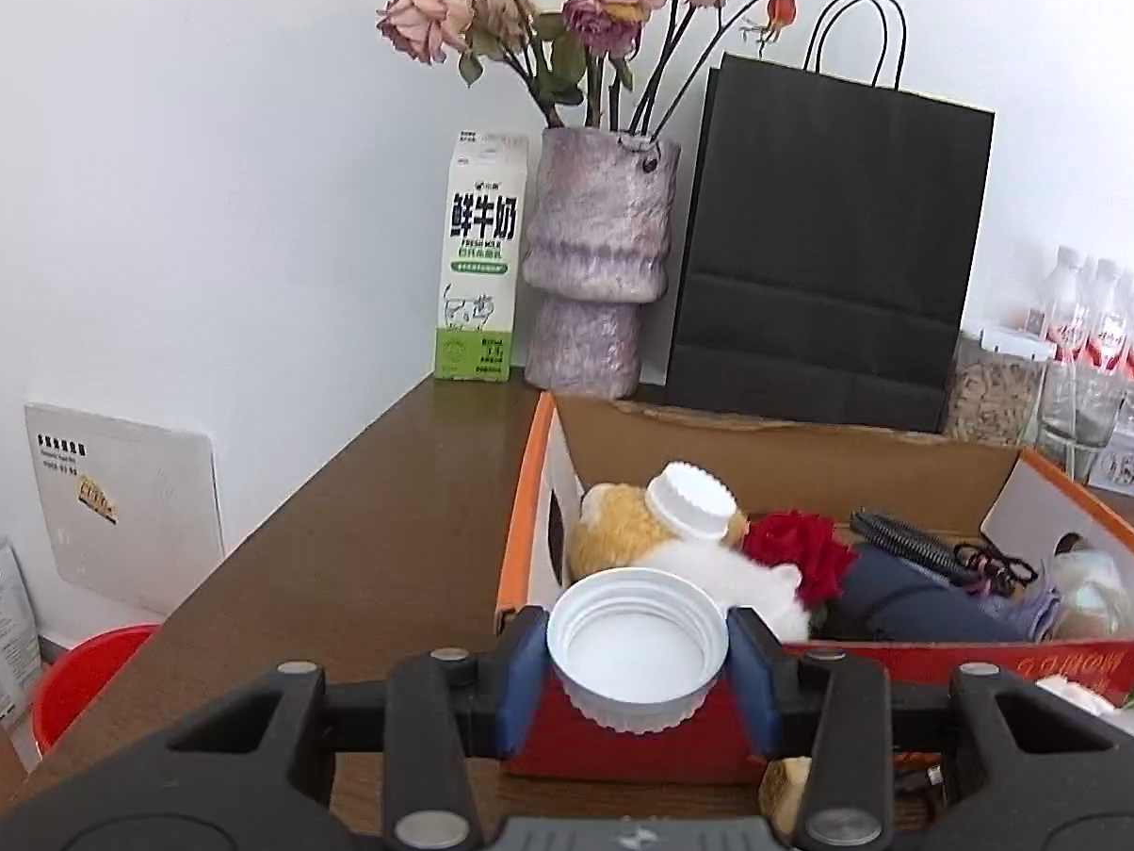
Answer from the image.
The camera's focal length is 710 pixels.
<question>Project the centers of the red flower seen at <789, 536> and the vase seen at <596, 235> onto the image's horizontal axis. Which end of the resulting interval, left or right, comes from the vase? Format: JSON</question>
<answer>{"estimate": "left"}</answer>
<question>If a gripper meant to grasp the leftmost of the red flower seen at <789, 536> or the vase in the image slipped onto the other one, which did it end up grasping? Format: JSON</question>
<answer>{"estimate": "the red flower"}</answer>
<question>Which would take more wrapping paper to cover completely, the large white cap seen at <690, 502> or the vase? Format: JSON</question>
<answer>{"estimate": "the vase"}</answer>
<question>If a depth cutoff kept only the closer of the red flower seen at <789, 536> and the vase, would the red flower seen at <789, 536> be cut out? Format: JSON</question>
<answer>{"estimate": "no"}</answer>
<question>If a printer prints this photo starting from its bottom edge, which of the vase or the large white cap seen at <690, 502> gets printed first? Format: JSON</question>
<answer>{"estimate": "the large white cap"}</answer>
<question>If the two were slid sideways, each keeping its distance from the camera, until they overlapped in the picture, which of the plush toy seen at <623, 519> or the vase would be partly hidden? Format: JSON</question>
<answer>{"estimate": "the vase"}</answer>
